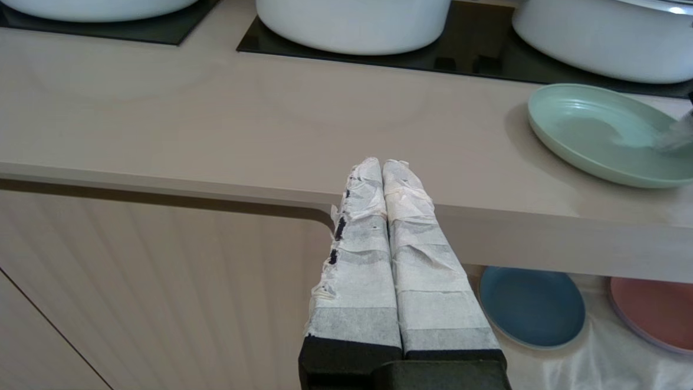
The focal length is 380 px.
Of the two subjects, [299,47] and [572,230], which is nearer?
[572,230]

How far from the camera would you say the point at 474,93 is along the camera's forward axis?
518mm

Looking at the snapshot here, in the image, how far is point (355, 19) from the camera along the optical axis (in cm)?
51.8

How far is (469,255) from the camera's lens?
16.21 inches

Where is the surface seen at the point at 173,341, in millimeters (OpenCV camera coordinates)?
(-251, 213, 558)

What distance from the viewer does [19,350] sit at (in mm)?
598

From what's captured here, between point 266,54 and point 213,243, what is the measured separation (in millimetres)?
288

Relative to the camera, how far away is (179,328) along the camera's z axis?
52.9 cm

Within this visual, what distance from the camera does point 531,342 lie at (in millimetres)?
672

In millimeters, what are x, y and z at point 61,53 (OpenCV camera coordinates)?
(-372, -185, 502)

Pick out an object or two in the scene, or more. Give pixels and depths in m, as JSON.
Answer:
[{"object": "dark blue plate", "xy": [532, 307], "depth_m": 0.727}, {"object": "pink plate", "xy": [667, 315], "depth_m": 0.721}]

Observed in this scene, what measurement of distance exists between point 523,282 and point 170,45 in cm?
74.7

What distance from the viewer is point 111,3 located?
0.547 metres

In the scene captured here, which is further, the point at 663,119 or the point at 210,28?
the point at 210,28

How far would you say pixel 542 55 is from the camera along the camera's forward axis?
2.044 ft

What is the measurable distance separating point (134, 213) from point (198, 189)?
78mm

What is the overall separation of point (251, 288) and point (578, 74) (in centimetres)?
57.4

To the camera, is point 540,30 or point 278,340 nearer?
point 278,340
